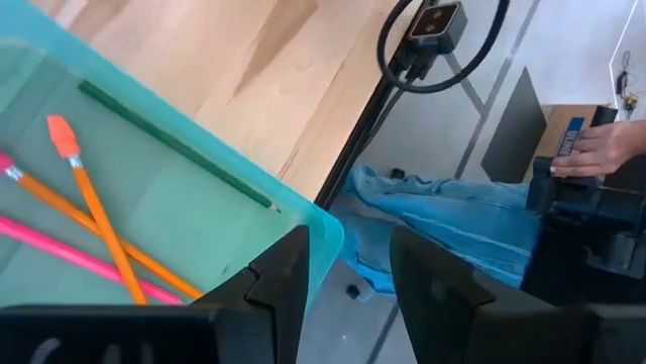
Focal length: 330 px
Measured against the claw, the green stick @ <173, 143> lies left.
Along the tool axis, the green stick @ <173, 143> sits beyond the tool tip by 14.2 centimetres.
